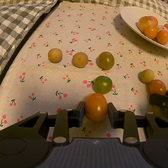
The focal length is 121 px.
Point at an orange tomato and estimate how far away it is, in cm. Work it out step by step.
Pixel: (96, 107)
Edges: (96, 92), (96, 122)
Size in the image = 122 - 92 = 30 px
Actual size: about 3.5 cm
Distance = focal length * actual size / size in the image = 121 * 3.5 / 30 = 14.1 cm
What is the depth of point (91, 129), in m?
0.149
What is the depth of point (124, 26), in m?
0.312
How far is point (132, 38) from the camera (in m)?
0.285
